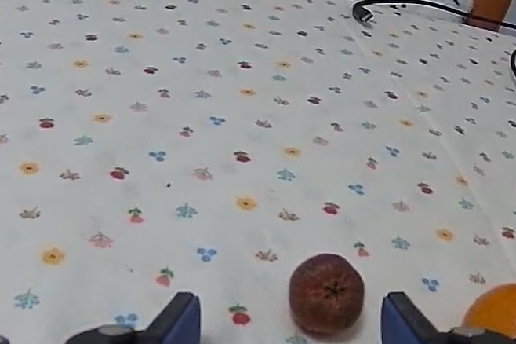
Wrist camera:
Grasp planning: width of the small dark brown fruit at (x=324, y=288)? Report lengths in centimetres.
Probably around 2.5 centimeters.

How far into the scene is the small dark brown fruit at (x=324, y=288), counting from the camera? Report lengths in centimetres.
Close to 18.3 centimeters.

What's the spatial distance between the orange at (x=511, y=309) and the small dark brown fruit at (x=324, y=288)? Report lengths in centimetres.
Just about 6.3 centimeters.

